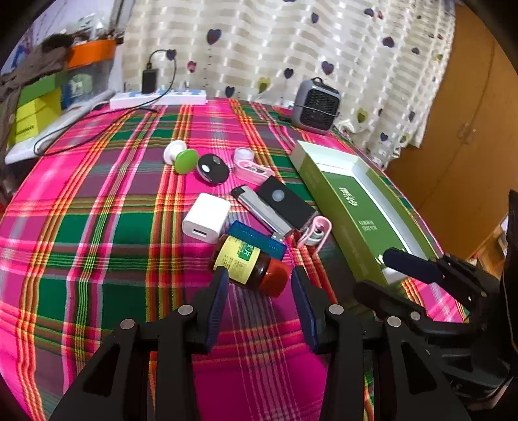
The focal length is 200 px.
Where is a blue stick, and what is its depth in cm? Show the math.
Pixel: (259, 240)
Opposite edges: (229, 225), (284, 254)
Apparent span = sqrt((284 - 229)^2 + (254 - 225)^2) = 62 px
Real span: about 5.2 cm
Depth = focal length * real span / apparent span = 200 * 5.2 / 62 = 16.8 cm
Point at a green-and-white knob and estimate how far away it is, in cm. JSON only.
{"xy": [180, 157], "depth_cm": 20.2}
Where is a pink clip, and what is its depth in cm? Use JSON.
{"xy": [316, 232], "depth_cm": 20.4}
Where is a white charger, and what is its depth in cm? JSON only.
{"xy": [206, 218], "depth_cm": 16.4}
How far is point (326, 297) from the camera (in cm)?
8.6
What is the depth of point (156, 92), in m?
0.388
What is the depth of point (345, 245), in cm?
19.8
